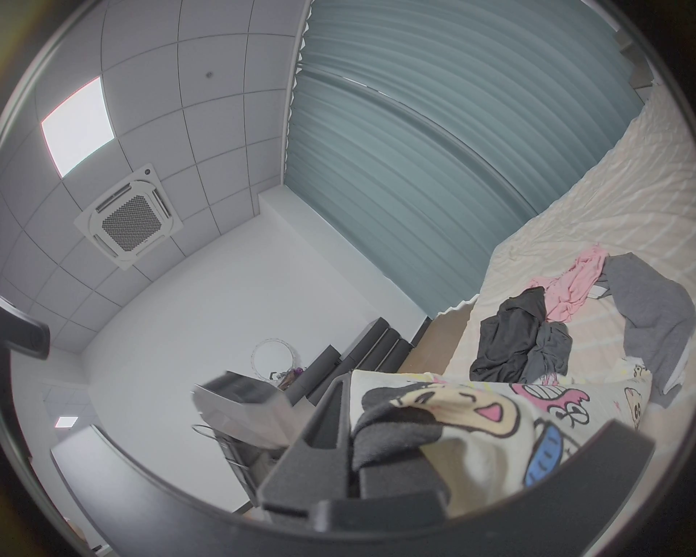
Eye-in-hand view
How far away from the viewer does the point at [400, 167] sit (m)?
roughly 1.425 m
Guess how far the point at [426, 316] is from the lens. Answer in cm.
roughly 230.1 cm
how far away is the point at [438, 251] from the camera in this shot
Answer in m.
roughly 1.672 m
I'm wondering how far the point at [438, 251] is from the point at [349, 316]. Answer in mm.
roughly 1347 mm
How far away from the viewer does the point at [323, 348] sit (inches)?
roughly 84.6 in
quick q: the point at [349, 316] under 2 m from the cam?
no
